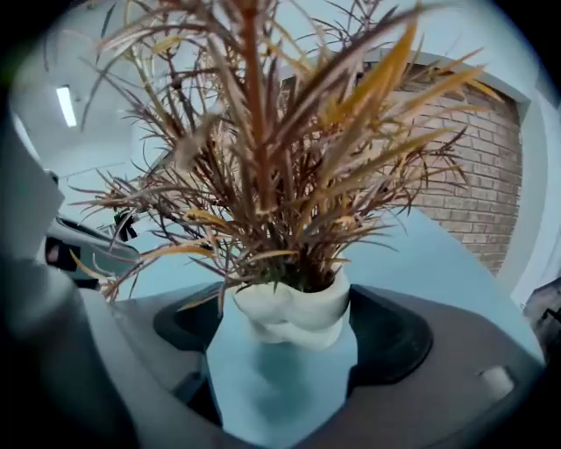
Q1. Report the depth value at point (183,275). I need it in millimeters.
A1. around 204 mm

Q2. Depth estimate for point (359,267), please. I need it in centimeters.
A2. around 18.3 cm

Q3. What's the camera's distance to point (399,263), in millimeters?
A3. around 167 mm

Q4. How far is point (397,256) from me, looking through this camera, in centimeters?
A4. around 18.3 cm

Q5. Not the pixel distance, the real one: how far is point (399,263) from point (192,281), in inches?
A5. around 13.6 in

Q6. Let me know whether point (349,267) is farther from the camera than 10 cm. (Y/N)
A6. Y

